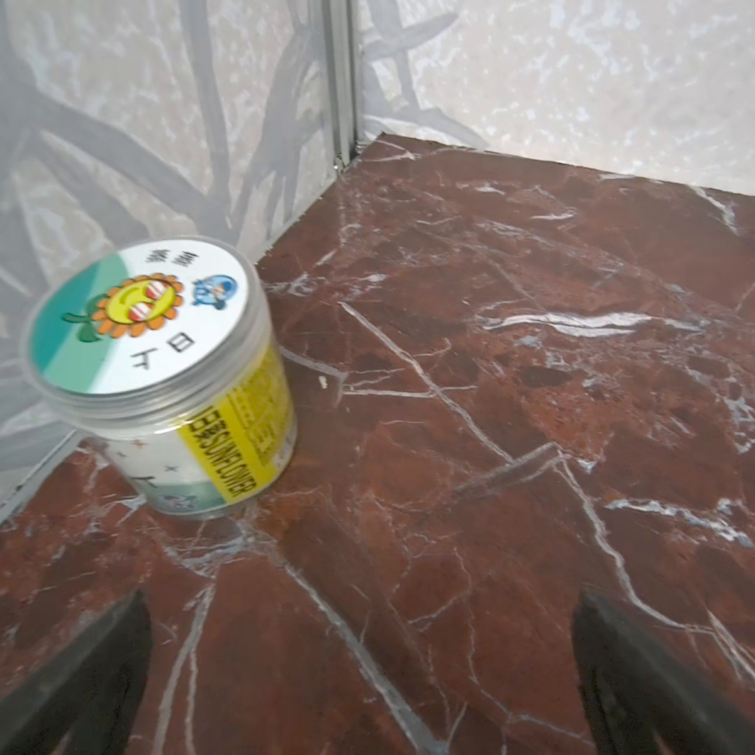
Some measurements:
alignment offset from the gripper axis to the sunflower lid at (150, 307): left by 74 mm, then up by 40 mm
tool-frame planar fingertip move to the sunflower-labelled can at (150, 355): left by 68 mm, then up by 31 mm
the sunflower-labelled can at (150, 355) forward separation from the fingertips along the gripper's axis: 63 mm
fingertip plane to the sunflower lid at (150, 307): 82 mm
